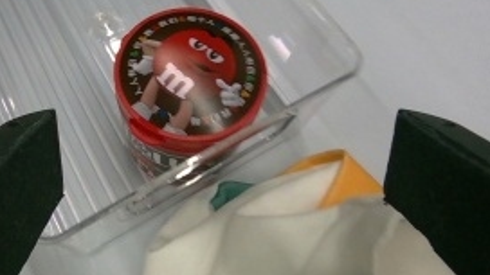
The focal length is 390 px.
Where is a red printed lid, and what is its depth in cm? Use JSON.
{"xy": [190, 65], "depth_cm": 16.0}
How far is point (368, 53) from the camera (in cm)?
27.0
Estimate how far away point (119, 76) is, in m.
0.160
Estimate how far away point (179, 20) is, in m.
0.172
